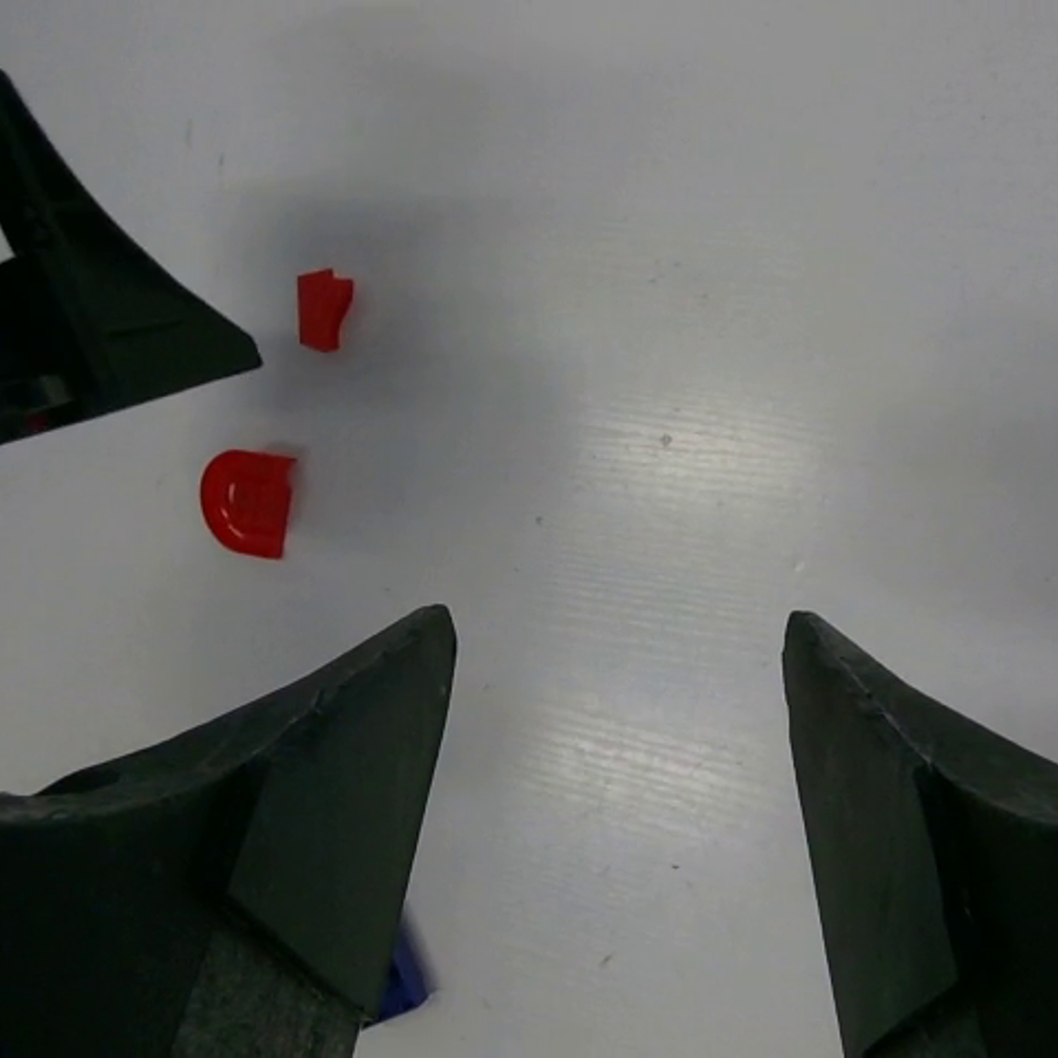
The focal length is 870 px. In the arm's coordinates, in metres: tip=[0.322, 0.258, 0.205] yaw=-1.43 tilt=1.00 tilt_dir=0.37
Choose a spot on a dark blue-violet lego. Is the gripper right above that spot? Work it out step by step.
Dark blue-violet lego: pixel (404, 992)
Spot straight below the gripper: (802, 615)
Offset right in the picture ≈ -0.164 m
Offset up in the picture ≈ -0.158 m
Picture right, in the arm's axes = (cos(yaw), sin(yaw)) = (cos(-1.43), sin(-1.43)) = (0.140, -0.990)
Picture up, in the arm's axes = (-sin(yaw), cos(yaw)) = (0.990, 0.140)
Move = offset right · picture right + offset up · picture up = -0.164 · (0.140, -0.990) + (-0.158) · (0.990, 0.140) = (-0.179, 0.140) m
Target = tip + move = (0.322, 0.258) + (-0.179, 0.140) = (0.143, 0.398) m
Distance to move = √((-0.179)² + 0.140²) = 0.227 m
Lined up (within 0.02 m)? 0.227 ≥ 0.02, so no
